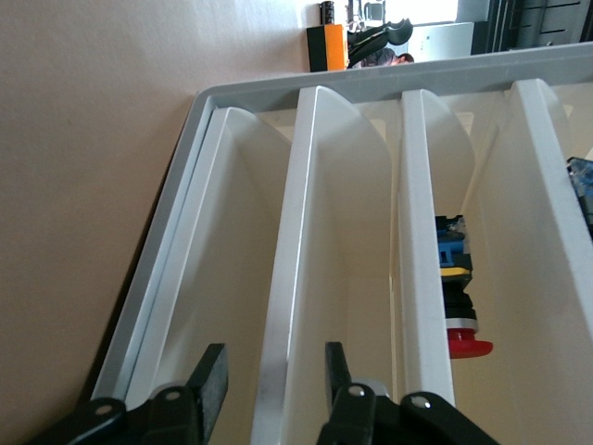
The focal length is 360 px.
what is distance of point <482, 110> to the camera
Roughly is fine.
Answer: 239 millimeters
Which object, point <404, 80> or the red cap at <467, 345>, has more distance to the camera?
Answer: point <404, 80>
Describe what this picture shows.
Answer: A black two-jawed gripper is over a grey-rimmed container with long white compartments, a few of which hold small colourful objects, beside a plain brownish surface.
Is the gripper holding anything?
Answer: No, there is nothing between its jaws.
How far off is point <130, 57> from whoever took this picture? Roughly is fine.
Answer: 188 millimeters
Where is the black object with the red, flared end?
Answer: It is inside one of the white compartments, next to a blue, black and yellow object.
